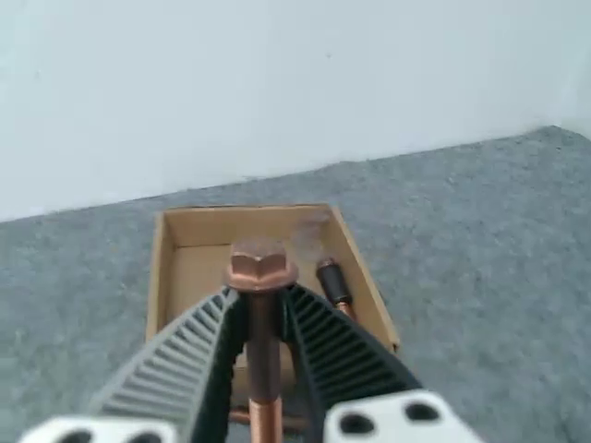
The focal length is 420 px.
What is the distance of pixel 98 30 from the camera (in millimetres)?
318

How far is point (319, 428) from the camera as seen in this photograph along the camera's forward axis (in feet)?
0.25

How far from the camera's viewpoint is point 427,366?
0.867 feet

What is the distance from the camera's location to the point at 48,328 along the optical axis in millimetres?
270

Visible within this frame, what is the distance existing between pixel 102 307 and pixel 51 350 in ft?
0.13

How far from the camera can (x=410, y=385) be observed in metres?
0.08

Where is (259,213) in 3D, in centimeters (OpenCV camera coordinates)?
(-2.9, -0.9, 34.0)

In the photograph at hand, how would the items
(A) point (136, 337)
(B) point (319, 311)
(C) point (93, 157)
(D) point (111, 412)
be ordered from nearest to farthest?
(D) point (111, 412)
(B) point (319, 311)
(A) point (136, 337)
(C) point (93, 157)

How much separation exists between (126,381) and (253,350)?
0.04 meters

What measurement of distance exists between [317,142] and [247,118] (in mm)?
89

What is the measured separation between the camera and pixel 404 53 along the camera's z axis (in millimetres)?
433

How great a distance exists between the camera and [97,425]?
70 millimetres

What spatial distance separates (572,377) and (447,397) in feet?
0.28

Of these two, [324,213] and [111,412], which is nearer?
[111,412]

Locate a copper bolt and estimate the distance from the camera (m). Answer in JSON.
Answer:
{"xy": [260, 269], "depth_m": 0.111}

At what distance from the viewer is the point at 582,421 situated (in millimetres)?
244

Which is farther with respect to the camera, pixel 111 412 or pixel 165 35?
pixel 165 35

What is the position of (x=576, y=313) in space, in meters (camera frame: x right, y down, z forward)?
(0.203, 0.064, 0.300)
